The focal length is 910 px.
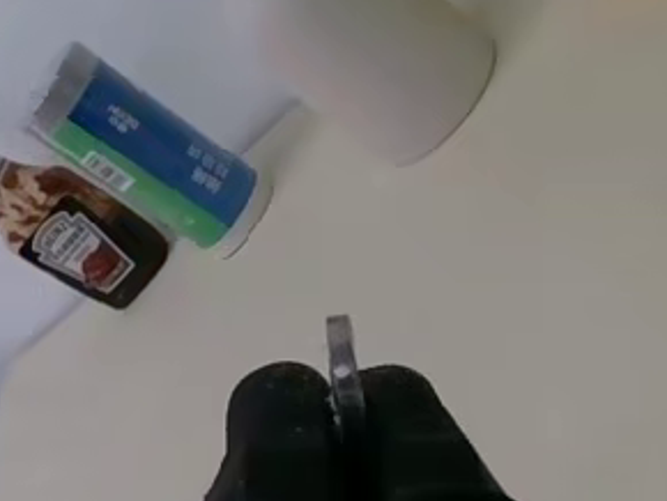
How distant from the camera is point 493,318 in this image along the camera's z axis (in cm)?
32.5

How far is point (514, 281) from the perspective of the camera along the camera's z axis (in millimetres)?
328

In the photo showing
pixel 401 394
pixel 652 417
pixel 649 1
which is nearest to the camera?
pixel 401 394

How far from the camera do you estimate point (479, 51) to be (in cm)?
42.6

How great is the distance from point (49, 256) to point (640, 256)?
456 mm

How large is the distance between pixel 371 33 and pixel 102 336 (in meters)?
0.368

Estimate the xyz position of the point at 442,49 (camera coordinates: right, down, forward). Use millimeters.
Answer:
(47, -87, 415)

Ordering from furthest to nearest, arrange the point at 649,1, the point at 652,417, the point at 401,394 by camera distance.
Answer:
the point at 649,1 → the point at 652,417 → the point at 401,394

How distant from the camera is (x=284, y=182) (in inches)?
21.84

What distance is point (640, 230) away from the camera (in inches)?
11.60

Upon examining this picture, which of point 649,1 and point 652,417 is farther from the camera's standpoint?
point 649,1

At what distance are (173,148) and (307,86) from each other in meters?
0.134

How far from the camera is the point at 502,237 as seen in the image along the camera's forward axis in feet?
1.149

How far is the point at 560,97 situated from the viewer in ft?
1.230

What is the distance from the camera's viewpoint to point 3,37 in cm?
60.6

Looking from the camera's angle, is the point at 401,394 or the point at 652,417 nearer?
the point at 401,394

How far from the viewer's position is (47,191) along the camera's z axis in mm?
613

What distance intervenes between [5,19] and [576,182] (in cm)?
42.0

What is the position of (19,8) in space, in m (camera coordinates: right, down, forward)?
(-0.205, -0.158, 0.590)

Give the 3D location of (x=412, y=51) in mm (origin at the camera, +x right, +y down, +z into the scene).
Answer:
(33, -85, 409)

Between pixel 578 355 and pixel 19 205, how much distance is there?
1.456 feet
